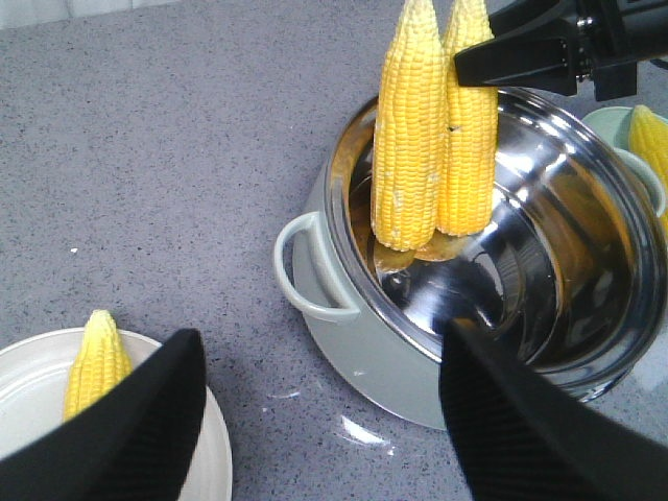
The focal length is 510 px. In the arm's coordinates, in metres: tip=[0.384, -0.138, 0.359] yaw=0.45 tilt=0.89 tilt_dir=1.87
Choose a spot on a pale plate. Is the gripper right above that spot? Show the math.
Pale plate: pixel (36, 364)
Spot straight below the gripper: (241, 459)
Offset right in the image ~ -0.143 m
Offset up in the image ~ 0.056 m
Image right, in the arm's axes = (cos(yaw), sin(yaw)) = (cos(0.45), sin(0.45)) = (0.900, 0.435)
Image up, in the arm's axes = (-sin(yaw), cos(yaw)) = (-0.435, 0.900)
Move = offset right * image right + offset up * image up = -0.143 * (0.900, 0.435) + 0.056 * (-0.435, 0.900) = (-0.153, -0.012) m
Goal = tip + move = (0.384, -0.138) + (-0.153, -0.012) = (0.231, -0.150) m
Distance to move = sqrt((-0.153)**2 + (-0.012)**2) = 0.153 m
Lined up (within 0.02 m)? 0.153 >= 0.02, so no
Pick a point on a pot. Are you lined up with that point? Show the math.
Pot: pixel (565, 268)
Spot straight below the gripper: (241, 459)
Offset right in the image ~ 0.234 m
Offset up in the image ~ 0.133 m
Image right, in the arm's axes = (cos(yaw), sin(yaw)) = (cos(0.45), sin(0.45)) = (0.900, 0.435)
Image up, in the arm's axes = (-sin(yaw), cos(yaw)) = (-0.435, 0.900)
Move = offset right * image right + offset up * image up = 0.234 * (0.900, 0.435) + 0.133 * (-0.435, 0.900) = (0.153, 0.221) m
Goal = tip + move = (0.384, -0.138) + (0.153, 0.221) = (0.537, 0.083) m
Distance to move = sqrt(0.153**2 + 0.221**2) = 0.269 m
Lined up (within 0.02 m)? 0.269 >= 0.02, so no
